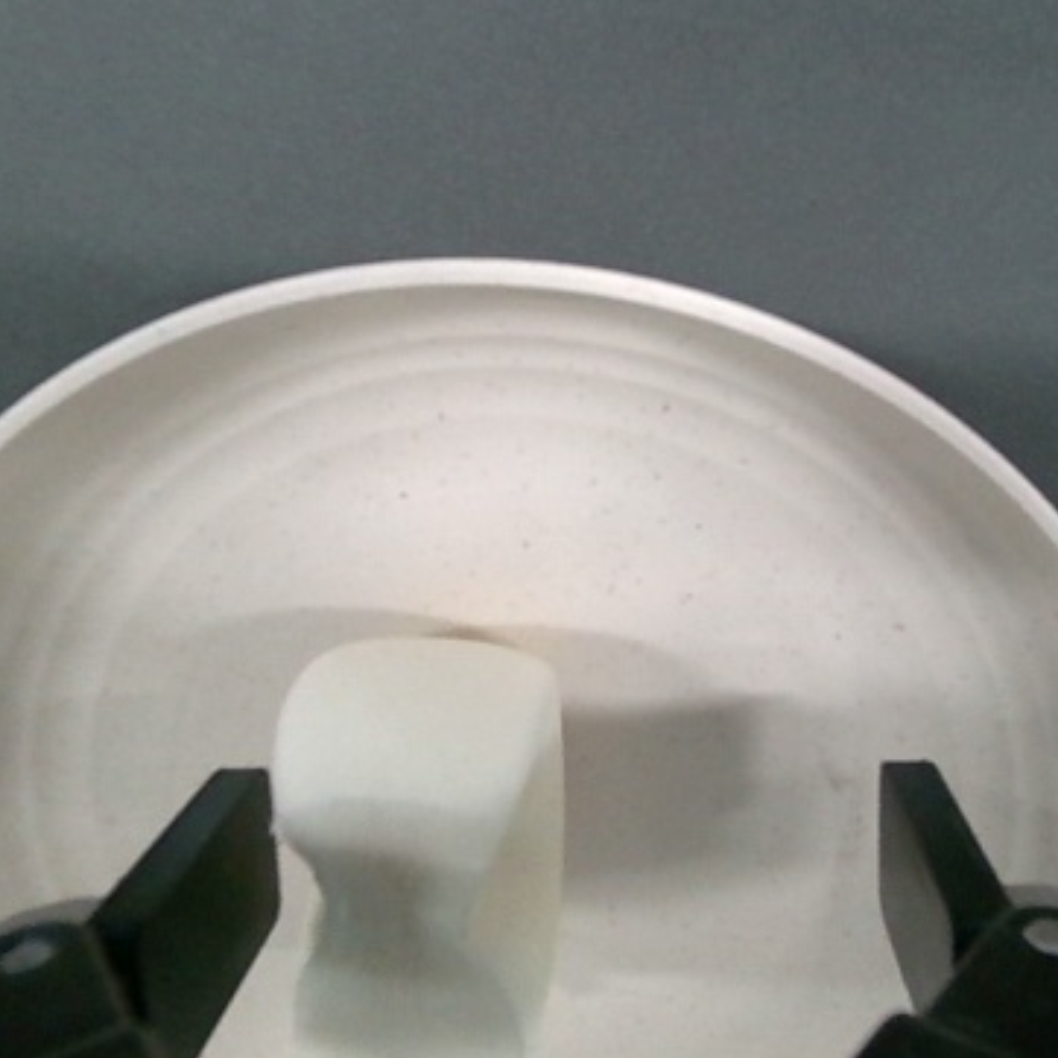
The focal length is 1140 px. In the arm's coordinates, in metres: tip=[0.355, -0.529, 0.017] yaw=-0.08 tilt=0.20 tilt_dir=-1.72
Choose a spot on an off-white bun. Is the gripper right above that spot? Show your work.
Off-white bun: at (428, 831)
Spot straight below the gripper: (590, 759)
Gap right in the image ≈ -0.017 m
Gap up in the image ≈ 0.017 m (measured in the arm's xy plane; from this camera angle, the point appears below the landing spot)
Image right, in the arm's axes = (cos(yaw), sin(yaw)) = (cos(-0.08), sin(-0.08)) = (0.997, -0.080)
Image up, in the arm's axes = (-sin(yaw), cos(yaw)) = (0.080, 0.997)
Move = gap right · image right + gap up · image up = -0.017 · (0.997, -0.080) + 0.017 · (0.080, 0.997) = (-0.016, 0.018) m
Goal = tip + move = (0.355, -0.529) + (-0.016, 0.018) = (0.339, -0.511) m
Distance to move = √((-0.016)² + 0.018²) = 0.024 m
Lined up (within 0.02 m)? 0.024 ≥ 0.02, so no
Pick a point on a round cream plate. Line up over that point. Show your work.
Round cream plate: at (585, 436)
Spot straight below the gripper: (590, 759)
Gap right in the image ≈ 0.001 m
Gap up in the image ≈ 0.057 m
Image right, in the arm's axes = (cos(yaw), sin(yaw)) = (cos(-0.08), sin(-0.08)) = (0.997, -0.080)
Image up, in the arm's axes = (-sin(yaw), cos(yaw)) = (0.080, 0.997)
Move = gap right · image right + gap up · image up = 0.001 · (0.997, -0.080) + 0.057 · (0.080, 0.997) = (0.006, 0.057) m
Goal = tip + move = (0.355, -0.529) + (0.006, 0.057) = (0.361, -0.472) m
Distance to move = √(0.006² + 0.057²) = 0.057 m
Lined up before the move (within 0.02 m)? 0.057 ≥ 0.02, so no
